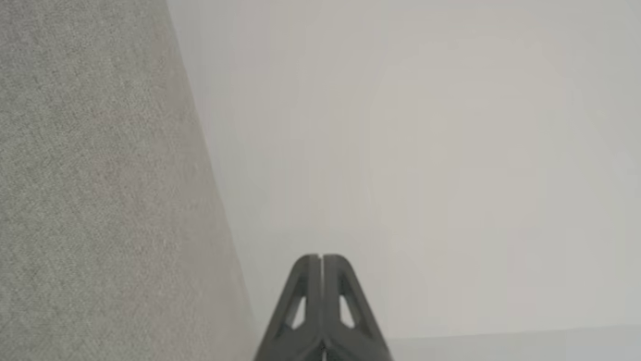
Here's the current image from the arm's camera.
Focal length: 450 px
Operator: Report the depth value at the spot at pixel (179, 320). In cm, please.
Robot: 30.7 cm
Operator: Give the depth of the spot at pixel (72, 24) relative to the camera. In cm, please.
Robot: 23.8 cm
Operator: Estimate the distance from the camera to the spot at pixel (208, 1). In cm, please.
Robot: 57.2 cm
